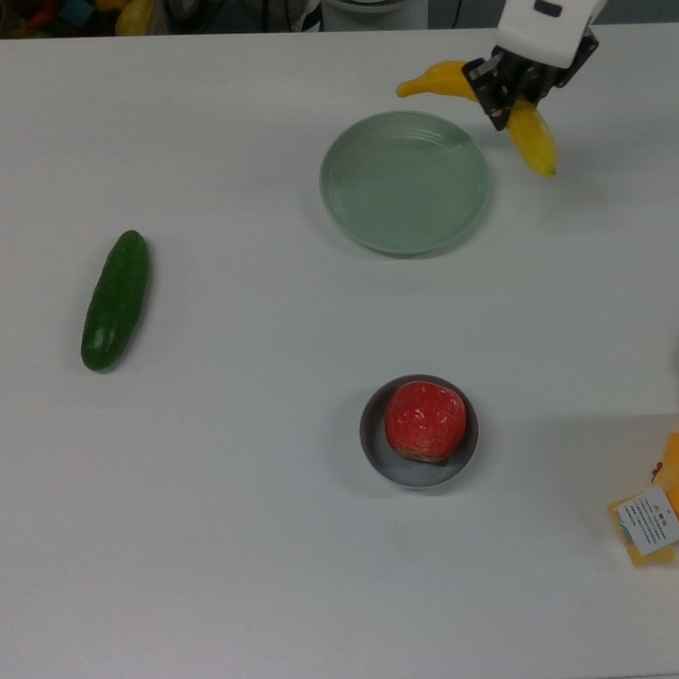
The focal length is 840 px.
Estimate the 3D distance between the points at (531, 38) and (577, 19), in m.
0.038
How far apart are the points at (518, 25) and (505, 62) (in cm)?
10.8
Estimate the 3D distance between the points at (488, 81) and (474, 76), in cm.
1.7
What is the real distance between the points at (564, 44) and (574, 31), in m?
0.013
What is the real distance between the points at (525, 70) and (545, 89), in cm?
6.8
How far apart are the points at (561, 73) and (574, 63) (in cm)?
1.7
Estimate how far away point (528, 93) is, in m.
0.838
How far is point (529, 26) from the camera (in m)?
0.636
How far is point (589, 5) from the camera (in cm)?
64.0
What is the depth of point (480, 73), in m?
0.751
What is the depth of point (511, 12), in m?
0.637
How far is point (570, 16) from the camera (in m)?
0.638
